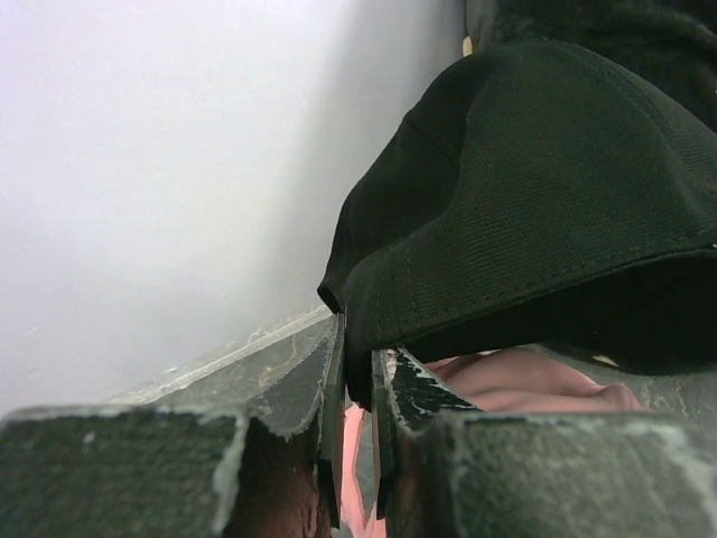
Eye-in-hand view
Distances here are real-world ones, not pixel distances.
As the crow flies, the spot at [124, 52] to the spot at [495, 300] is 44 centimetres.
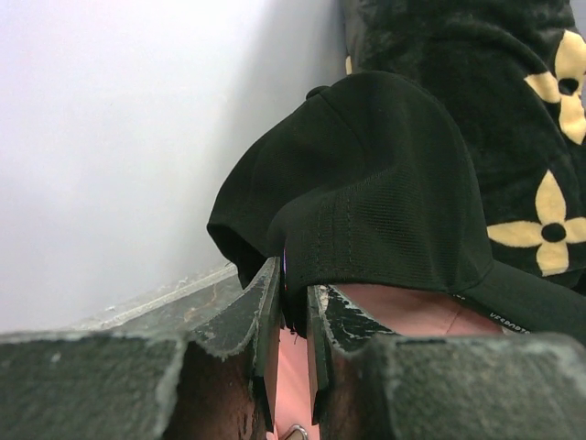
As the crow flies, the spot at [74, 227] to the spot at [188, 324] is 21 centimetres.
